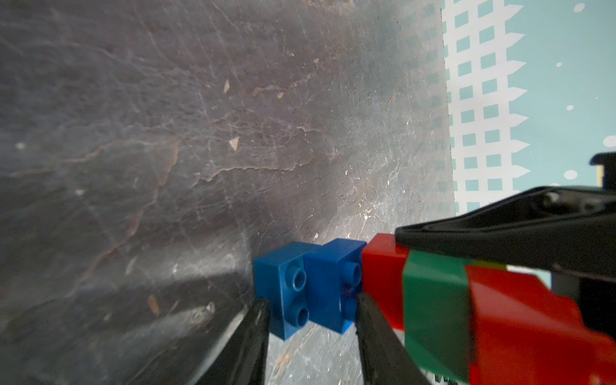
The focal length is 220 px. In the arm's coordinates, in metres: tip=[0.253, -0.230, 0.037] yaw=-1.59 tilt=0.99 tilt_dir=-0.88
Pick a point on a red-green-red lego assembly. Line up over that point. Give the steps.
Red-green-red lego assembly: at (535, 345)
Spot straight below the gripper: (297, 303)
Gap right in the picture ≈ 0.010 m
Gap up in the picture ≈ 0.006 m (measured parallel to the ground, though from here the point appears below the landing spot)
Picture right, in the arm's axes = (cos(yaw), sin(yaw)) = (cos(-1.59), sin(-1.59)) = (-0.019, -1.000)
Picture up, in the arm's axes = (-sin(yaw), cos(yaw)) = (1.000, -0.019)
Move = gap right * picture right + gap up * picture up = 0.010 * (-0.019, -1.000) + 0.006 * (1.000, -0.019) = (0.006, -0.010) m
Goal = tip + move = (0.253, -0.230) + (0.006, -0.010) = (0.259, -0.240) m
Length of the move = sqrt(0.006^2 + (-0.010)^2) = 0.012 m
Lined up to begin with (within 0.02 m)? 0.012 < 0.02, so yes
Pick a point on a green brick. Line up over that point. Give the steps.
Green brick: at (435, 282)
Spot straight below the gripper: (297, 303)
Gap right in the picture ≈ 0.012 m
Gap up in the picture ≈ 0.017 m
Picture right, in the arm's axes = (cos(yaw), sin(yaw)) = (cos(-1.59), sin(-1.59)) = (-0.019, -1.000)
Picture up, in the arm's axes = (-sin(yaw), cos(yaw)) = (1.000, -0.019)
Move = gap right * picture right + gap up * picture up = 0.012 * (-0.019, -1.000) + 0.017 * (1.000, -0.019) = (0.017, -0.012) m
Goal = tip + move = (0.253, -0.230) + (0.017, -0.012) = (0.270, -0.242) m
Length of the move = sqrt(0.017^2 + (-0.012)^2) = 0.021 m
Lined up to begin with (within 0.02 m)? 0.021 >= 0.02, so no
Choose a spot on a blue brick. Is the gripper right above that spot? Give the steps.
Blue brick: at (281, 279)
Spot straight below the gripper: (297, 303)
Gap right in the picture ≈ -0.009 m
Gap up in the picture ≈ 0.012 m
Picture right, in the arm's axes = (cos(yaw), sin(yaw)) = (cos(-1.59), sin(-1.59)) = (-0.019, -1.000)
Picture up, in the arm's axes = (-sin(yaw), cos(yaw)) = (1.000, -0.019)
Move = gap right * picture right + gap up * picture up = -0.009 * (-0.019, -1.000) + 0.012 * (1.000, -0.019) = (0.012, 0.009) m
Goal = tip + move = (0.253, -0.230) + (0.012, 0.009) = (0.265, -0.221) m
Length of the move = sqrt(0.012^2 + 0.009^2) = 0.015 m
Lined up (within 0.02 m)? 0.015 < 0.02, so yes
